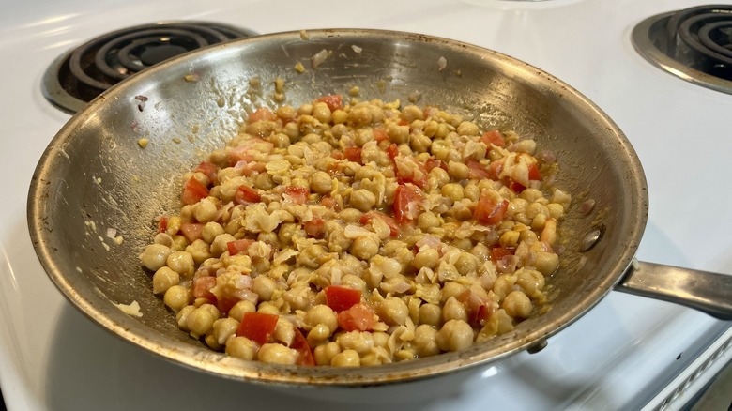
The photo places the food in skillet at a depth of 44.0 centimetres.
The real-world length of the food in skillet comes to approximately 22.2 centimetres.
